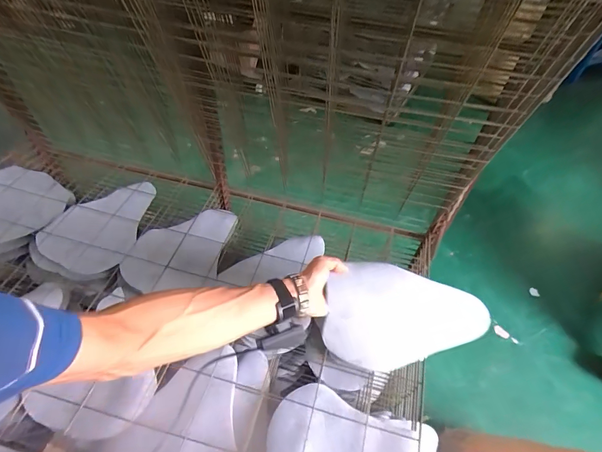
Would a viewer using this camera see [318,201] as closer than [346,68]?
No

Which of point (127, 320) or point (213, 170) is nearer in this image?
point (127, 320)

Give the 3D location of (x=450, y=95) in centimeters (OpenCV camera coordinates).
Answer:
(26.1, -22.7, 60.8)

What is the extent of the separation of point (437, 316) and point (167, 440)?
52.0 centimetres

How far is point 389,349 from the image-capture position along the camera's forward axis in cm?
63.3

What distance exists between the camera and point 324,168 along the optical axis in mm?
845

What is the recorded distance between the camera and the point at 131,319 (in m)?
0.352

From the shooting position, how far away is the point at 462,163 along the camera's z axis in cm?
69.8

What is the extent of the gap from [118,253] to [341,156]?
1.895 ft

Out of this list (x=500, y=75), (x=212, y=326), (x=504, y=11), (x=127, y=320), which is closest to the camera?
(x=127, y=320)

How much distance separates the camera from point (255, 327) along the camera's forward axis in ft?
1.551

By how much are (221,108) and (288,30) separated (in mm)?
255

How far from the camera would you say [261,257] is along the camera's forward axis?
0.855 m

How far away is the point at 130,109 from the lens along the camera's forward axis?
0.823 metres

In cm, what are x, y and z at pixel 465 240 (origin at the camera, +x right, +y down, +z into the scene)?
(91.9, 8.4, 194.7)

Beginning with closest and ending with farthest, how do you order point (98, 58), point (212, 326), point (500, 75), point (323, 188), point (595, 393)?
point (212, 326) → point (500, 75) → point (98, 58) → point (323, 188) → point (595, 393)

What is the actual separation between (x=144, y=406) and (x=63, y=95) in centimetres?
74.3

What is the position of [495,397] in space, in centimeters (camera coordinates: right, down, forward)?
(75.9, 67.2, 136.1)

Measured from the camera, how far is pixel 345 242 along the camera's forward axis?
3.365 feet

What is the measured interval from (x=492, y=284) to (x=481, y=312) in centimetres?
129.0

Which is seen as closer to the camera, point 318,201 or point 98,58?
point 98,58

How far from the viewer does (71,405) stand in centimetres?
64.1

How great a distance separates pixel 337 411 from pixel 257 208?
0.601 m
